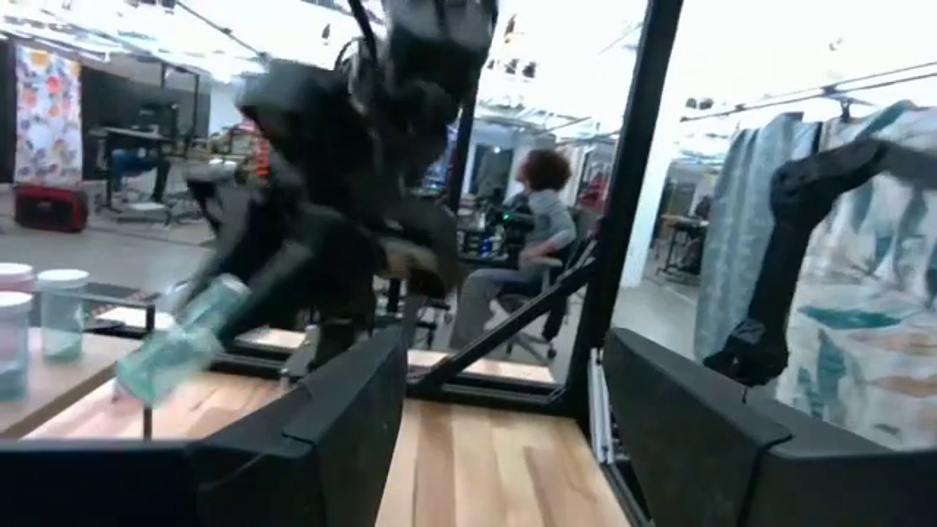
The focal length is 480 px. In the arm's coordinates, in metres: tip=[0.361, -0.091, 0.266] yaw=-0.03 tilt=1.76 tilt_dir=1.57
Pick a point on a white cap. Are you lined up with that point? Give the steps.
White cap: pixel (56, 278)
Going straight down, the gripper lands: below the image
Gap right in the image ≈ -0.294 m
Gap up in the image ≈ 0.214 m
Image right, in the arm's axes = (cos(yaw), sin(yaw)) = (cos(-0.03), sin(-0.03)) = (1.000, -0.030)
Image up, in the arm's axes = (-sin(yaw), cos(yaw)) = (0.030, 1.000)
Move = gap right × image right + gap up × image up = -0.294 × (1.000, -0.030) + 0.214 × (0.030, 1.000) = (-0.288, 0.223) m
Target = tip + move = (0.361, -0.091) + (-0.288, 0.223) = (0.073, 0.132) m
Length of the move = √((-0.288)² + 0.223²) = 0.364 m
Lined up (within 0.02 m)? 0.364 ≥ 0.02, so no
